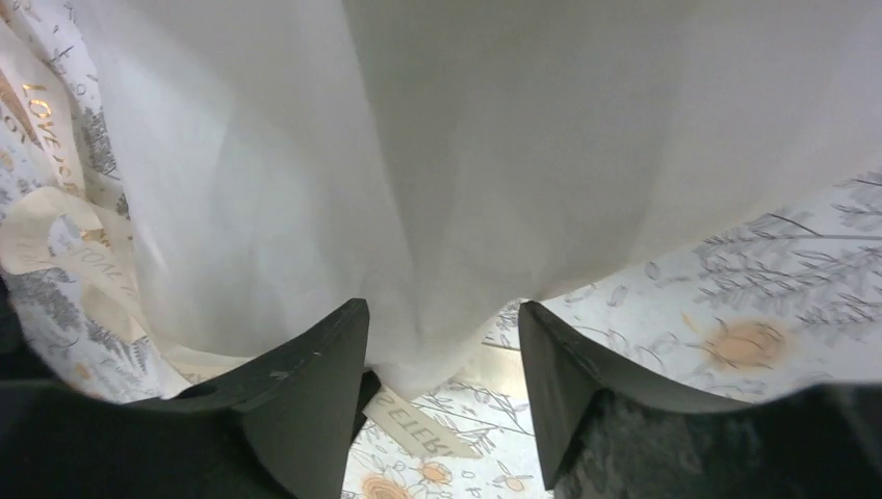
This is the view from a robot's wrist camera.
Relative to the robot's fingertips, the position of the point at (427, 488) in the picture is lower.
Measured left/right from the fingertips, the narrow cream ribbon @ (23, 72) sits 228 mm left.
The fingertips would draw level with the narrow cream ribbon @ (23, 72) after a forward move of 149 mm.
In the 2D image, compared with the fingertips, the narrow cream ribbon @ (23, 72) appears higher.
